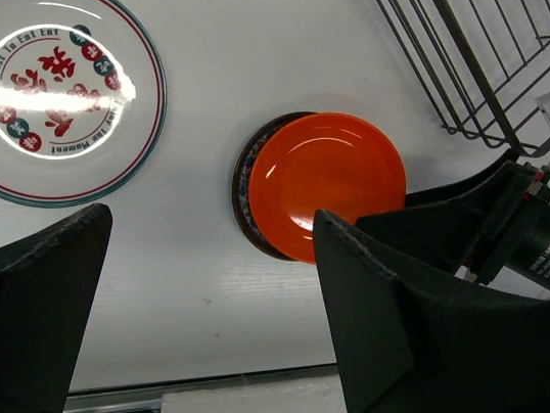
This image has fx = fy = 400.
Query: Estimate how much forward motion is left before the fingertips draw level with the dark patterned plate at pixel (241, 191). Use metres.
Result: ~0.147 m
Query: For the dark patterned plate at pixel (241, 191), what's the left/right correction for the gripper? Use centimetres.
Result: Right: 2.1 cm
